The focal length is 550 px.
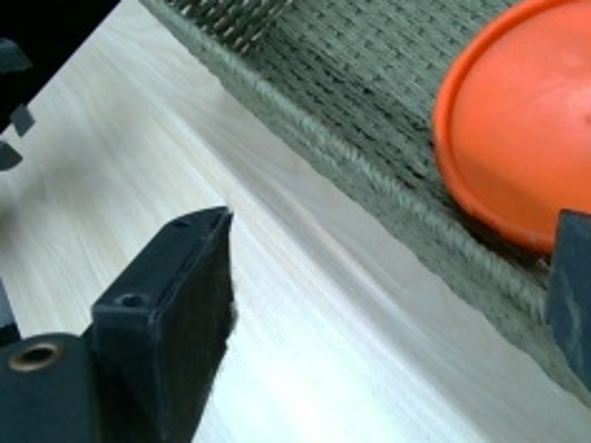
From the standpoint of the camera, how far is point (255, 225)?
0.358 meters

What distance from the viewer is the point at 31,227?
496mm

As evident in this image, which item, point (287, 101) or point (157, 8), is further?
point (157, 8)

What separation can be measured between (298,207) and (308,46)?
125 mm

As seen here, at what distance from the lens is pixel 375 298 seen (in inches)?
11.46

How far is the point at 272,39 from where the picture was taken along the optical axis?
1.348 feet

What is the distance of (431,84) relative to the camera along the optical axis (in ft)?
1.050

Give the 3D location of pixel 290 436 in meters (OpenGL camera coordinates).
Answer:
(-0.002, -0.111, -0.288)

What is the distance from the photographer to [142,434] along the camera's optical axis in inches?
2.90

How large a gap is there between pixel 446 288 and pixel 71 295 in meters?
0.291

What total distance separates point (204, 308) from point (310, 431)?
8.64 inches

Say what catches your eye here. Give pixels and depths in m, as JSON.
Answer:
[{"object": "basket", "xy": [333, 16], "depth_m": 0.386}]

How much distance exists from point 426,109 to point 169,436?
0.899 ft

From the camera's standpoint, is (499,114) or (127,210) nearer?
(499,114)

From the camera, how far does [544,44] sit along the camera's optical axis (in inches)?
10.59

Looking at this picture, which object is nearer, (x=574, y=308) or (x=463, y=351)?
(x=574, y=308)

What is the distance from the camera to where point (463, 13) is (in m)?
0.329

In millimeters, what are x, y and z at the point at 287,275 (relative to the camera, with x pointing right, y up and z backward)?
(-4, -32, -328)
